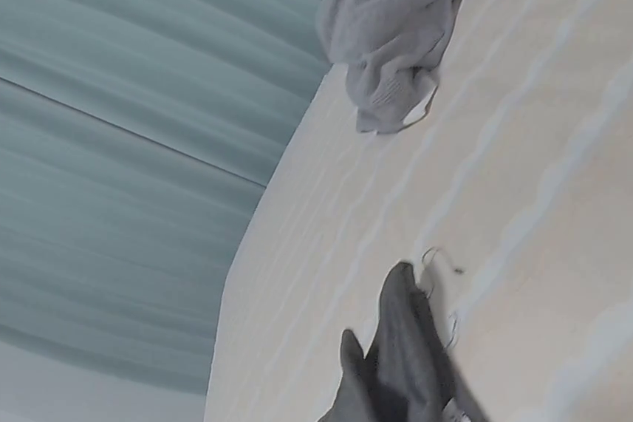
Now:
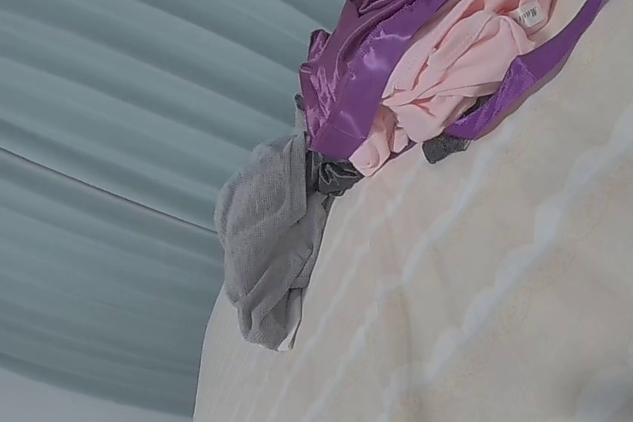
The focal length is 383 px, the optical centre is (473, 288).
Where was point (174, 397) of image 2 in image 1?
[185, 372]
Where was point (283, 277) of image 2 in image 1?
[413, 49]
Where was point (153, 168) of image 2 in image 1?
[178, 106]
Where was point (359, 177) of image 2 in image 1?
out of view
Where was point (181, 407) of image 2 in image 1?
[192, 382]
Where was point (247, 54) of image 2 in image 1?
out of view
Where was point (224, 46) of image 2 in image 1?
out of view
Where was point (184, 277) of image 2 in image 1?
[202, 231]
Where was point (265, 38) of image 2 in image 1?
out of view
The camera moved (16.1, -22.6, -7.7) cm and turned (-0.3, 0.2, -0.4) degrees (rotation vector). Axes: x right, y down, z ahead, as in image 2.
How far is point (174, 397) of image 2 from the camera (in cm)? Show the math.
In image 1: (185, 372)
Lens distortion: too large to triangulate
Depth by eye ≈ 209.8 cm
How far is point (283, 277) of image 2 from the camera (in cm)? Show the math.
In image 1: (413, 49)
Lens distortion: too large to triangulate
Depth by eye ≈ 41.3 cm
